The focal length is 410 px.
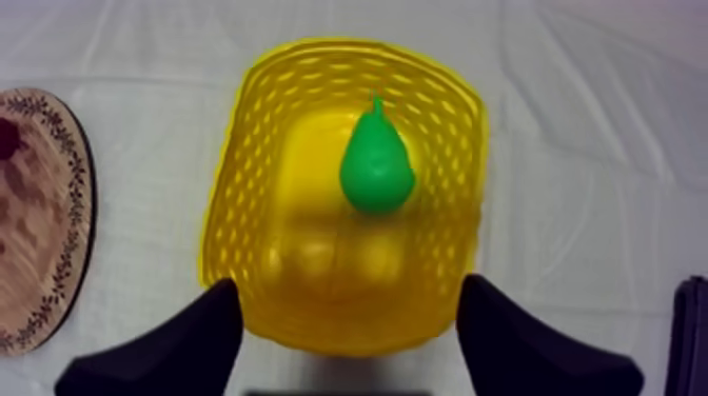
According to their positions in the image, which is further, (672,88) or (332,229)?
(672,88)

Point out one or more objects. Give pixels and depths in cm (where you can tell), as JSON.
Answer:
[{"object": "basket", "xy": [237, 221], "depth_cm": 28.4}, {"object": "pear", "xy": [376, 163]}]

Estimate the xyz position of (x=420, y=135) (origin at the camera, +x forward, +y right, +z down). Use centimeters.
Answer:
(34.7, 4.7, -5.5)

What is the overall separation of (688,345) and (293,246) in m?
0.442

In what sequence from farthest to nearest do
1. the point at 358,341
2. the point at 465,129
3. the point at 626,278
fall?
the point at 626,278
the point at 465,129
the point at 358,341

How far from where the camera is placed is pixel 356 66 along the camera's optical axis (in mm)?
299

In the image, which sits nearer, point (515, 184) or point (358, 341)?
point (358, 341)

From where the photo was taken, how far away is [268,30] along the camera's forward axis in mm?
378

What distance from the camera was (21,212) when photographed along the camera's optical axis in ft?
1.055

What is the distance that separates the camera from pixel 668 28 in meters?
0.412

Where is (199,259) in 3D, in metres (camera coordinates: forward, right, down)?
(0.239, -0.103, 0.038)

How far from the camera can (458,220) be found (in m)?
0.289

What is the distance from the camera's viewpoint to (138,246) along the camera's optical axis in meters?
0.331

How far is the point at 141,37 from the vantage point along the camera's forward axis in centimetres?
36.7

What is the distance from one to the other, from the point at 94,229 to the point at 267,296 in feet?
0.614

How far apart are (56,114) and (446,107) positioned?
386 millimetres

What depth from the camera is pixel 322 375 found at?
32.7 cm

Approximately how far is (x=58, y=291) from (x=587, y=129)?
1.839ft
